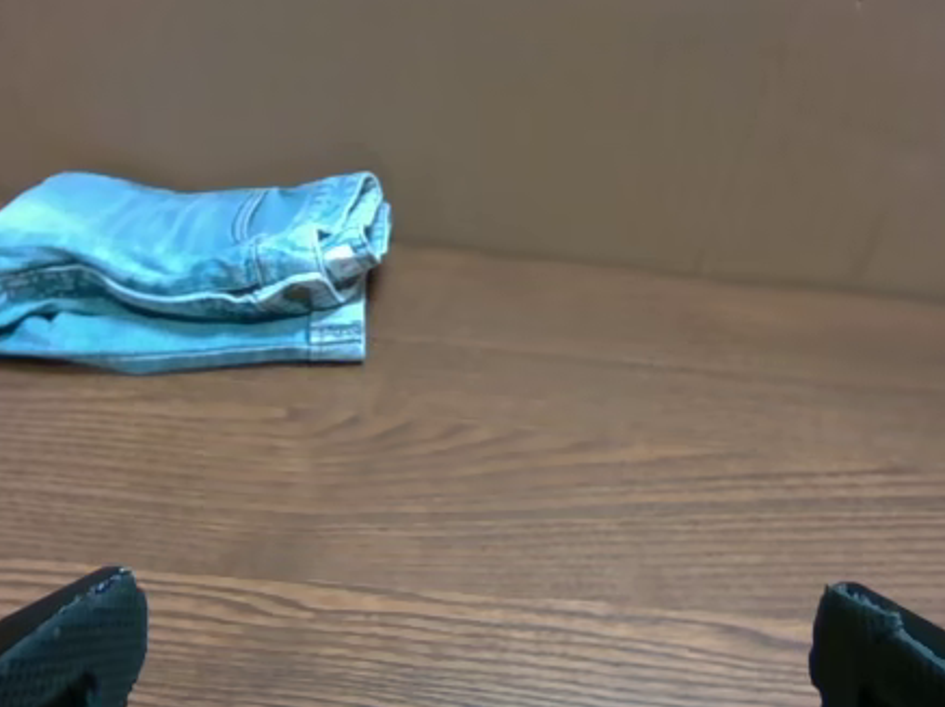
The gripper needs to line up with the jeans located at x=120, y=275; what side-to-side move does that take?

Left 21.4 cm.

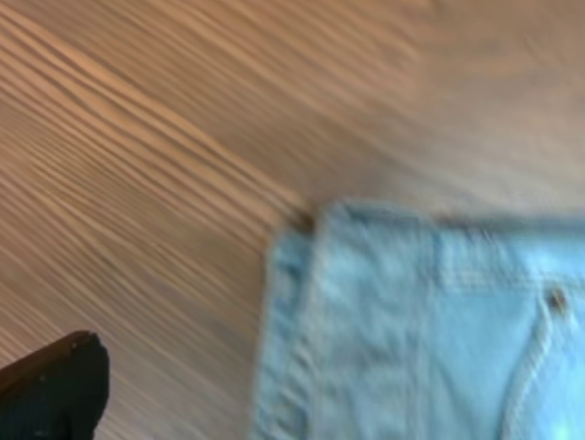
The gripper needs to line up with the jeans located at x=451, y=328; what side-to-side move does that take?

Right 4.1 cm.

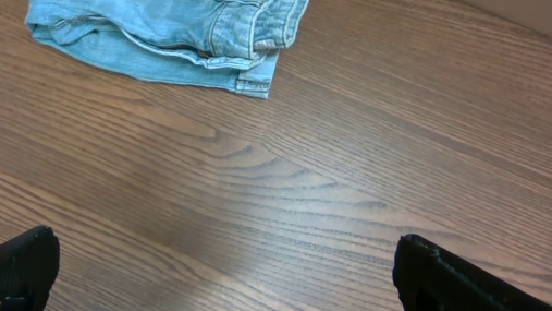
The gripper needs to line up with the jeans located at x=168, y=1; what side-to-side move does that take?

Left 5.8 cm.

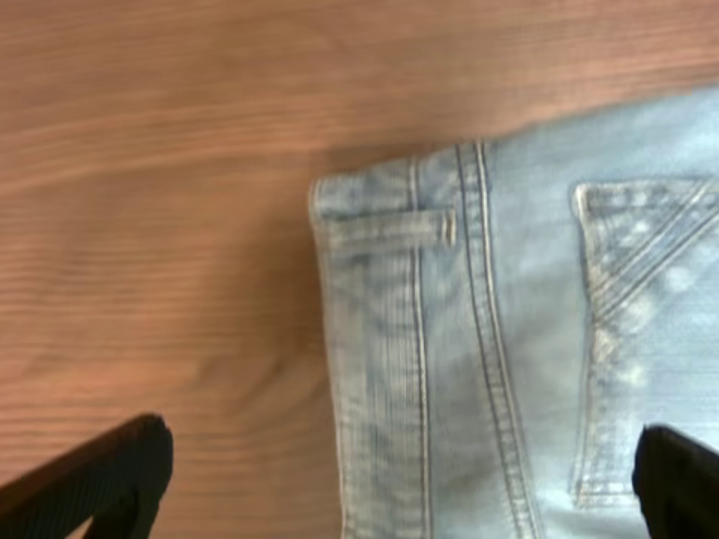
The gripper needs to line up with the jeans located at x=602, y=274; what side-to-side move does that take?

Right 8.4 cm.

